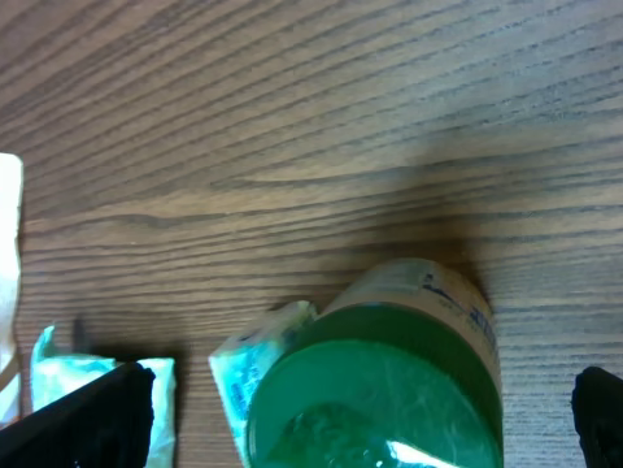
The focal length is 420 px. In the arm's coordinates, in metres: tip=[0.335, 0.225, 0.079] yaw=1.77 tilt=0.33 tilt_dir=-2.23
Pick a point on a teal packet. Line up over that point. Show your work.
Teal packet: at (251, 351)
Where the gripper would land: (373, 384)
Offset right in the picture ≈ -0.052 m
Offset up in the picture ≈ -0.015 m (measured in the arm's xy plane; from this camera angle, the point appears above the landing spot)
Picture right, in the arm's axes = (cos(yaw), sin(yaw)) = (cos(1.77), sin(1.77)) = (-0.198, 0.980)
Picture up, in the arm's axes = (-sin(yaw), cos(yaw)) = (-0.980, -0.198)
Move = offset right · picture right + offset up · picture up = -0.052 · (-0.198, 0.980) + (-0.015) · (-0.980, -0.198) = (0.025, -0.048) m
New position = tip + move = (0.335, 0.225) + (0.025, -0.048) = (0.360, 0.177) m
Distance to move = √(0.025² + (-0.048)²) = 0.054 m
Lined up to begin with (within 0.02 m)? 0.054 ≥ 0.02, so no
